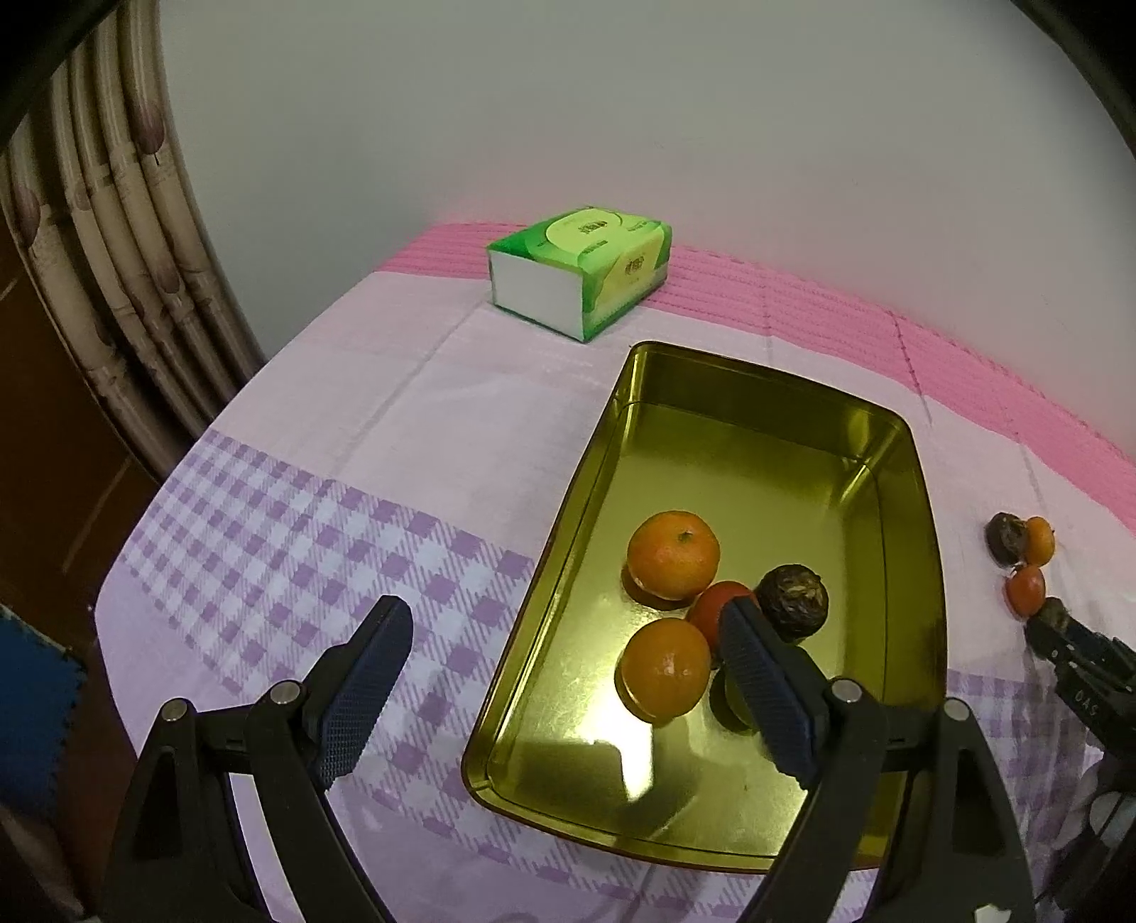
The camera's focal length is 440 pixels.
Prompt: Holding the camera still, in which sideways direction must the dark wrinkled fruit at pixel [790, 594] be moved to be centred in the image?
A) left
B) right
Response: A

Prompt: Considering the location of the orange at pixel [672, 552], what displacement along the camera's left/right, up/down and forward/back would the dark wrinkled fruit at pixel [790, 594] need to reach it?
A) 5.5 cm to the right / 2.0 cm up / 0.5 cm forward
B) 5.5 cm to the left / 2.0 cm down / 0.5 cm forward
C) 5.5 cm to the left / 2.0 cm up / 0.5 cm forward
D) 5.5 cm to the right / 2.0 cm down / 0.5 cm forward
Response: C

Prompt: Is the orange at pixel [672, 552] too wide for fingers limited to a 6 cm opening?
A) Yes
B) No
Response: B

